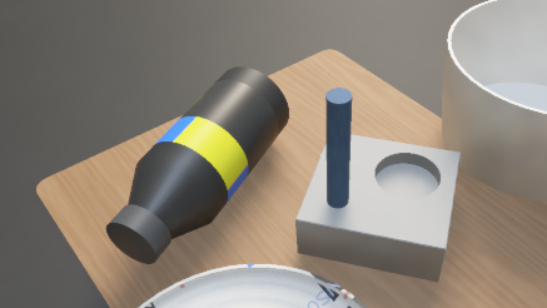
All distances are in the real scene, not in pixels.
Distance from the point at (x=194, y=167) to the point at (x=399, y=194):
11.2 centimeters
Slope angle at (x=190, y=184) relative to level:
50 deg
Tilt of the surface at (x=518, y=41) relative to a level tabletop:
85 deg
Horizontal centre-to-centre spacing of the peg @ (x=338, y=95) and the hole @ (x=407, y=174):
4.3 centimeters
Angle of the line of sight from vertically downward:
48 deg
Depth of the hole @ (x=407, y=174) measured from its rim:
0.9 centimeters
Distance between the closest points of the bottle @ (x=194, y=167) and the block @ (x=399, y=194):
3.2 centimeters
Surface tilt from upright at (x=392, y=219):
90 deg
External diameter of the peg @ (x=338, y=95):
1.2 centimeters
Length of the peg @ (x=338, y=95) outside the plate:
6.8 centimeters
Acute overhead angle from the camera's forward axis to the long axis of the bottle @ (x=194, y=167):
32 deg
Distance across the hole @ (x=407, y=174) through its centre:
3.6 centimeters
